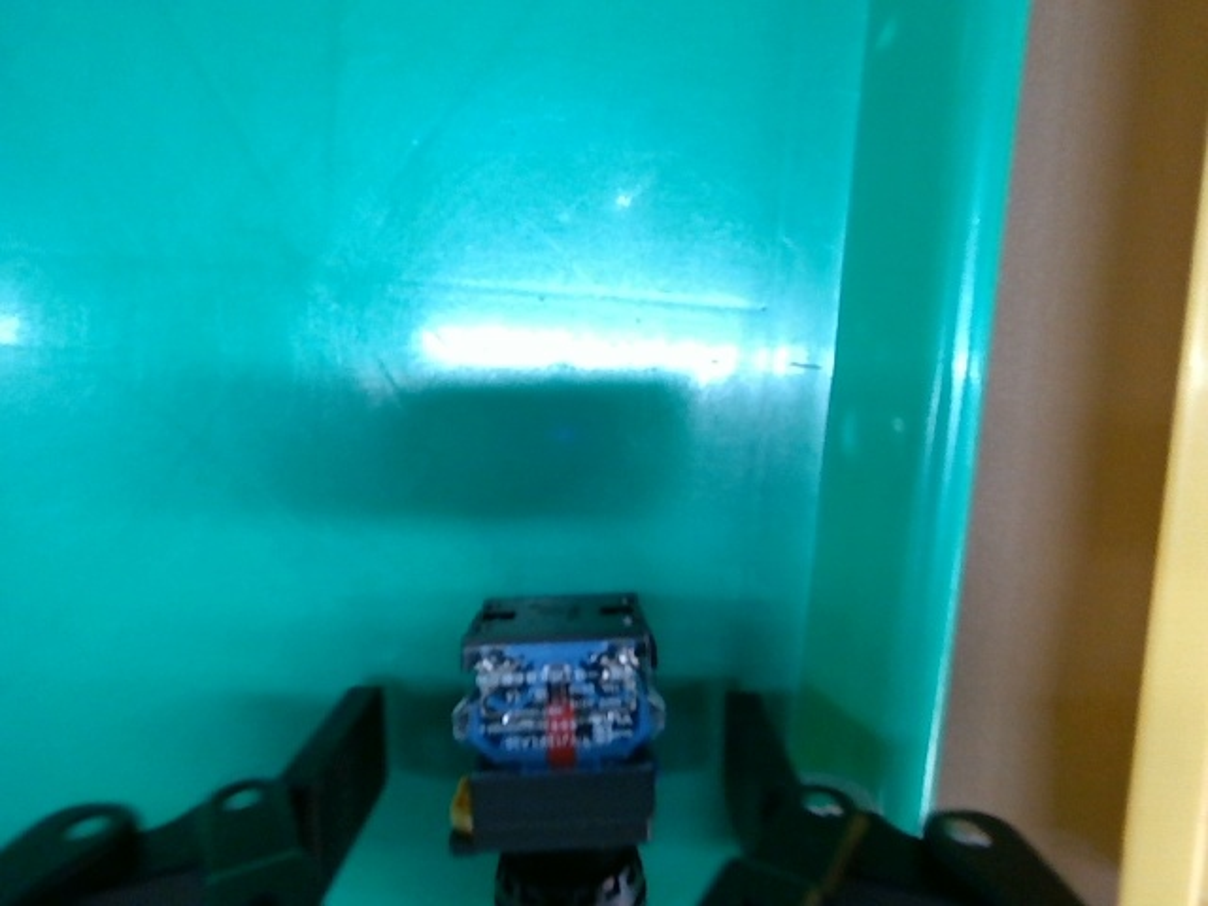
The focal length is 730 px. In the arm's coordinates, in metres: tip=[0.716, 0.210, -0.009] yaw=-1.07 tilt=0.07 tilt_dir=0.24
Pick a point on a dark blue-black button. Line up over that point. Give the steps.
Dark blue-black button: pixel (555, 727)
Spot straight below the gripper: (560, 722)
Gap right in the image ≈ 0.001 m
Gap up in the image ≈ 0.014 m
Image right, in the arm's axes = (cos(yaw), sin(yaw)) = (cos(-1.07), sin(-1.07)) = (0.480, -0.877)
Image up, in the arm's axes = (-sin(yaw), cos(yaw)) = (0.877, 0.480)
Move = gap right · image right + gap up · image up = 0.001 · (0.480, -0.877) + 0.014 · (0.877, 0.480) = (0.013, 0.006) m
Goal = tip + move = (0.716, 0.210) + (0.013, 0.006) = (0.729, 0.216) m
Length of the move = √(0.013² + 0.006²) = 0.014 m
Lined up before the move (within 0.02 m)? 0.014 < 0.02, so yes
